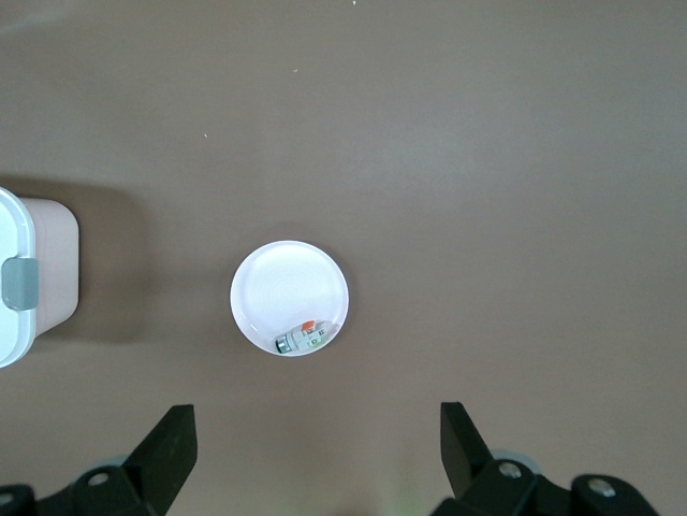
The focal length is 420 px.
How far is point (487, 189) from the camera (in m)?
0.636
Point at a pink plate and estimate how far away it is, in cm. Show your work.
Location: (279, 286)
Opposite edges: (230, 298), (348, 298)
Size in pixels = 348 - 230 = 118 px
Physical size ≈ 18.4 cm
Distance = focal length * physical size / size in pixels = 420 * 18.4 / 118 = 65.5 cm
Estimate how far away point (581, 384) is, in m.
0.677
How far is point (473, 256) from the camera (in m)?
0.651
